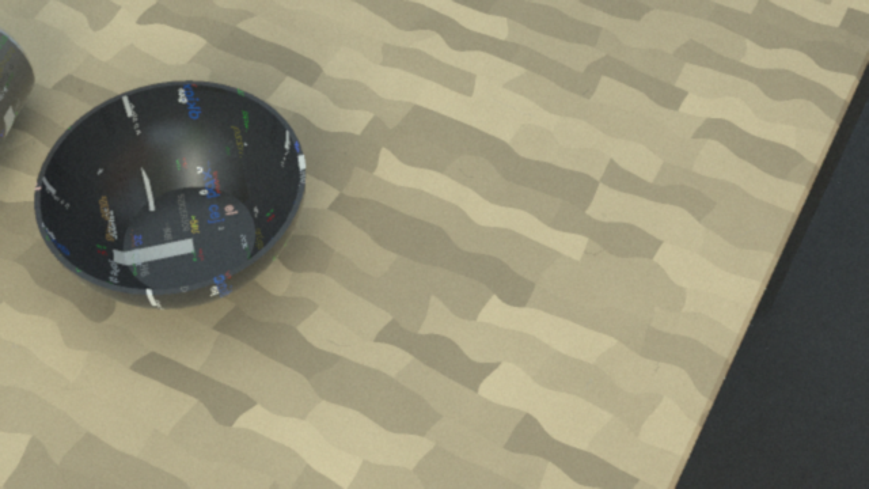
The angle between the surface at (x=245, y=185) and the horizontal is 45 deg.
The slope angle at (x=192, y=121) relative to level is 63 deg.
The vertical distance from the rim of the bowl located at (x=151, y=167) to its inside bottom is 0.037 meters.
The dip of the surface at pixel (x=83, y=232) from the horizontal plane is 53 deg.
